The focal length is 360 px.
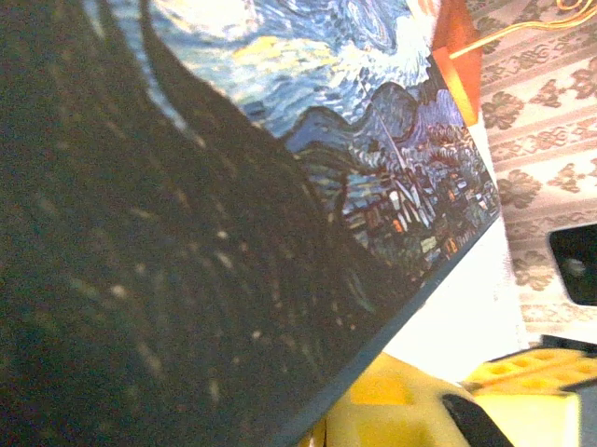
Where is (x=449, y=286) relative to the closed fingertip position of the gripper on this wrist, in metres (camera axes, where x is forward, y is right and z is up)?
(0.256, 0.141, -0.026)

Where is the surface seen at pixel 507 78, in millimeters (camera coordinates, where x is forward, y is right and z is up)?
(625, 358, 253)

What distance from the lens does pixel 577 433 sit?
0.127 meters

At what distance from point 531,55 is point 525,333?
459 mm

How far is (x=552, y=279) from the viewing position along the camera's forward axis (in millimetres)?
587

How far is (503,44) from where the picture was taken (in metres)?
0.628

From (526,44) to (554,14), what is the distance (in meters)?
0.052

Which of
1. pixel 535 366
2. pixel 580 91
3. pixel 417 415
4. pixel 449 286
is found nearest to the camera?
pixel 417 415

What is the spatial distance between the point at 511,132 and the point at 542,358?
0.568 meters

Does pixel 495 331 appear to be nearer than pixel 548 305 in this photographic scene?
Yes

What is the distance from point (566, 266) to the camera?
0.604ft

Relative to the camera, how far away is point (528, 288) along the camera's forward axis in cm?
60.9

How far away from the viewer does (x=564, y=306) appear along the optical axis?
1.894 feet

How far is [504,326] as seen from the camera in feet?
1.575

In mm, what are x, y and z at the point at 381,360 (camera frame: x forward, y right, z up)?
(75, 16, -28)

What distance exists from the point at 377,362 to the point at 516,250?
65.1 cm

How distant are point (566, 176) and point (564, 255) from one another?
19.42 inches

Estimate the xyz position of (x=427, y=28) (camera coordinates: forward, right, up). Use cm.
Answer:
(44.5, 15.6, 24.2)

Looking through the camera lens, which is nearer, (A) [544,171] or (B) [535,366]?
(B) [535,366]

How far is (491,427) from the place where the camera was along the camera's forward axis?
5.4cm

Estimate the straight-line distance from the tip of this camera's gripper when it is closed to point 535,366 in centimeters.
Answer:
12.3

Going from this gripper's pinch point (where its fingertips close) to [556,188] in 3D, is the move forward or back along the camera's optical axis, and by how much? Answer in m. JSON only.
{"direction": "forward", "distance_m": 0.489}

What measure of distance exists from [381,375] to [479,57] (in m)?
0.641

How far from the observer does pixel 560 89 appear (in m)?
0.577

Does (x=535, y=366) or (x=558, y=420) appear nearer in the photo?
(x=558, y=420)

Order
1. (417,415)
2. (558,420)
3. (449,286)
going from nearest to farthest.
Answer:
(417,415)
(558,420)
(449,286)

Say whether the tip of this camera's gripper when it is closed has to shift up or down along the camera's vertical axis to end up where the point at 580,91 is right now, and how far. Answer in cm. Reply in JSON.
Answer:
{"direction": "up", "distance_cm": 24.1}
